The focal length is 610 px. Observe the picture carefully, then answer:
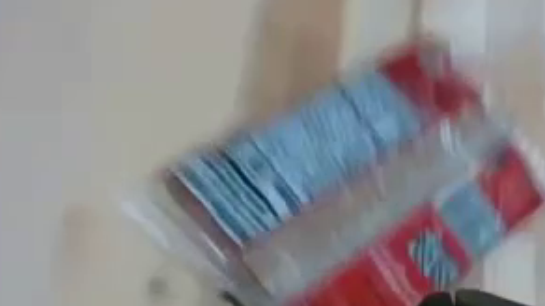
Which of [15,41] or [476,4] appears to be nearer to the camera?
[15,41]

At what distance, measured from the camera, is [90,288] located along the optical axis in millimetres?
216

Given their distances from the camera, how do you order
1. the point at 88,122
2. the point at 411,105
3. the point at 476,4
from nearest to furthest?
the point at 88,122 < the point at 411,105 < the point at 476,4

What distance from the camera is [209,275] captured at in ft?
0.760

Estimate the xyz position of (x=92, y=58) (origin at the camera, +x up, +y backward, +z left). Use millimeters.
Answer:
(35, -252, 66)

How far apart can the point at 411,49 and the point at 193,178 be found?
138 mm

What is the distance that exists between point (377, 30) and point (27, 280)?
0.200 m

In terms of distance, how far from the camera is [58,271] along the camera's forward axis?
21.5cm

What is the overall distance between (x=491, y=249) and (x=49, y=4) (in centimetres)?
21.6

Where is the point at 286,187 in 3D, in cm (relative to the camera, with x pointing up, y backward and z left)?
(-1.5, -25.5, -0.7)

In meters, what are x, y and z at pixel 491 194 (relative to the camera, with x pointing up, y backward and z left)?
(-0.020, -0.279, -0.106)

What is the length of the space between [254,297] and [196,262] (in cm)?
2.6

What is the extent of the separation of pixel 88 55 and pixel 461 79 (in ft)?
0.600

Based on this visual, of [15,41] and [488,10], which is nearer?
[15,41]

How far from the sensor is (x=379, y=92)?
0.287 metres

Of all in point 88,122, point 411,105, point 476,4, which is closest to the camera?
point 88,122

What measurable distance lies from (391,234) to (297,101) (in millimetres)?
73

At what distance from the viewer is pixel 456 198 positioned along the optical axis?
0.274m

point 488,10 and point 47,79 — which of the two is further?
point 488,10

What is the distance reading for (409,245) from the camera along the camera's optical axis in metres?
0.254

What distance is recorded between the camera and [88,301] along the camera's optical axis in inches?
8.43

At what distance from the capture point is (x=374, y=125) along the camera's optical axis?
278mm

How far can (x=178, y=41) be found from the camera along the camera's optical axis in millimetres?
269
